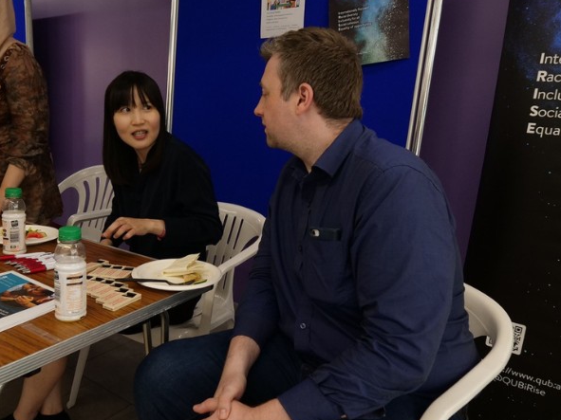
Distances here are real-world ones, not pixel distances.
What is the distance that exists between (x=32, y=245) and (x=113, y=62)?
7.31 feet

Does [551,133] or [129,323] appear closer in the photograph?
[129,323]

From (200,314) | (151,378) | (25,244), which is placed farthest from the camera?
(200,314)

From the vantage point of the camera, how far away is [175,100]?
263 cm

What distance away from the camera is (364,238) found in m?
0.95

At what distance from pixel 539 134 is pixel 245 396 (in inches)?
46.9

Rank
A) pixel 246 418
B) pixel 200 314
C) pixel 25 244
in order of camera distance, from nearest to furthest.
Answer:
pixel 246 418
pixel 25 244
pixel 200 314

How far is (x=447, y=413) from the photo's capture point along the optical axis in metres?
0.83

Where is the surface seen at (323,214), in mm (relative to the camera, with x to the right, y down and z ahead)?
(94, 11, 1059)

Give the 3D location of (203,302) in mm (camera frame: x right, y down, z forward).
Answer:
(-250, 300, 1496)

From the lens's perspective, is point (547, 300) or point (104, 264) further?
point (547, 300)

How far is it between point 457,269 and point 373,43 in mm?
1205

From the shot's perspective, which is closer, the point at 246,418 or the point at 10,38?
the point at 246,418

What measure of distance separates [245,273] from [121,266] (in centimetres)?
153

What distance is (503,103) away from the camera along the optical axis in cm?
156

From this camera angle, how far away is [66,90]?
3552 mm

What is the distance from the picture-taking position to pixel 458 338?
105 centimetres

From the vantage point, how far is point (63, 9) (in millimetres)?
3505

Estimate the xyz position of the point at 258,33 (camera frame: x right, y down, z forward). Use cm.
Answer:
(-11, -87, 231)

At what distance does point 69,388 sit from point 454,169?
1.91m

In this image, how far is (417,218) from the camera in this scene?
2.94 feet

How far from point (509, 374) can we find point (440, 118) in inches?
41.5

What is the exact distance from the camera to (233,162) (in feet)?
8.20
